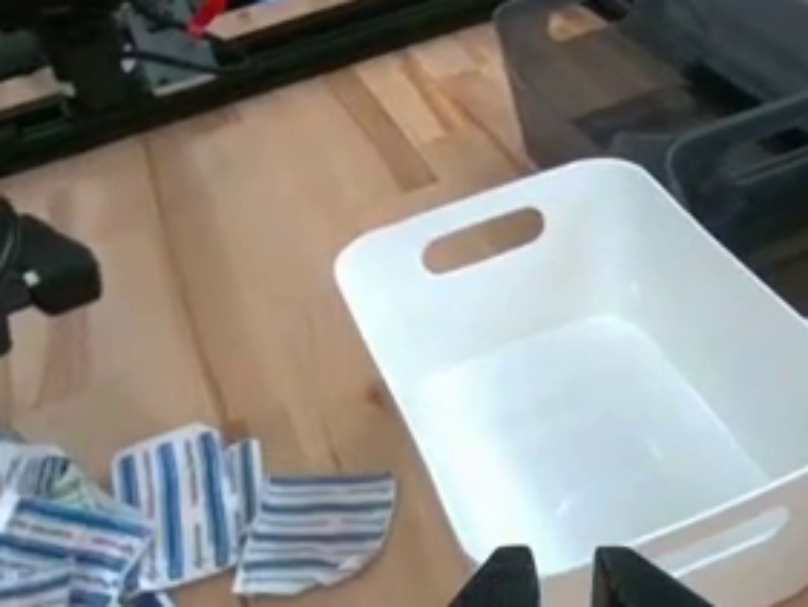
is the blue-striped packet @ (323,513) thinner than 3.3 cm across
=> No.
What is the depth value of the blue-striped packet @ (323,513)?
=> From the lens, the blue-striped packet @ (323,513) is about 39.1 cm away.
